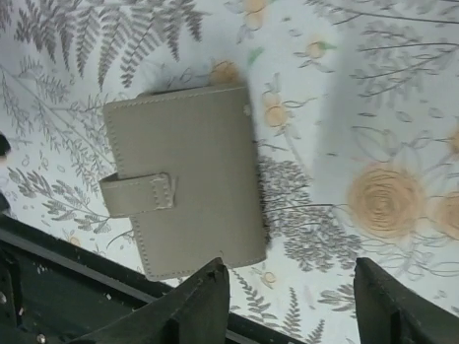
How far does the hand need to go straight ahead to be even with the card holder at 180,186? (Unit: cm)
Approximately 8.2 cm

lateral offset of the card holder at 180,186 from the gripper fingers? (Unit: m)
0.062 m left

